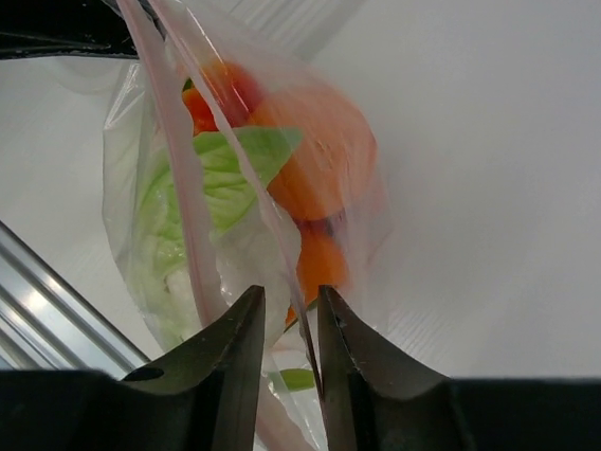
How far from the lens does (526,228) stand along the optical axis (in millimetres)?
375

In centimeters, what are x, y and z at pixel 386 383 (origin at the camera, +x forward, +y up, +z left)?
(7.0, -2.7, -1.5)

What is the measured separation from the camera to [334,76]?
40.3 centimetres

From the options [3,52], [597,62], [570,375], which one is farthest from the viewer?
[597,62]

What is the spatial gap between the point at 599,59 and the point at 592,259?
7.39 inches

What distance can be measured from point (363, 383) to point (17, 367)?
17.51 inches

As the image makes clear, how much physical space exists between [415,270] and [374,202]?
0.073 meters

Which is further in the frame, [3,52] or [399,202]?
[399,202]

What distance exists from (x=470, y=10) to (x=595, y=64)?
126mm

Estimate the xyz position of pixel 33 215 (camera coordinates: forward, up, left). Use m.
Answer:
(0.408, 0.010, 0.266)

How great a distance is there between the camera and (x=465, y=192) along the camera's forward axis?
1.255 ft

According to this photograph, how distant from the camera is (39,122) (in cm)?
41.8

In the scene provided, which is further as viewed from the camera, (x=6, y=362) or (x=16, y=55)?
(x=6, y=362)

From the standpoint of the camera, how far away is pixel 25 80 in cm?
42.4

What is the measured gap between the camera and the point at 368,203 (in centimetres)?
38.4

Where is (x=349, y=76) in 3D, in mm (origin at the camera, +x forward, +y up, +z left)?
(402, 143, -47)

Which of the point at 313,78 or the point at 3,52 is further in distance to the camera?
the point at 313,78

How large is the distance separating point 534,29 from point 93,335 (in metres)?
0.512

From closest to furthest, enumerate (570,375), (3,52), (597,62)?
(3,52)
(570,375)
(597,62)

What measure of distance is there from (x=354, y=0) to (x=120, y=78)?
0.804ft

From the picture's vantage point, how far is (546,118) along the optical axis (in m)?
0.385

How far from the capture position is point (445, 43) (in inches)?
15.70

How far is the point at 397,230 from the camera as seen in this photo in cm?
38.3
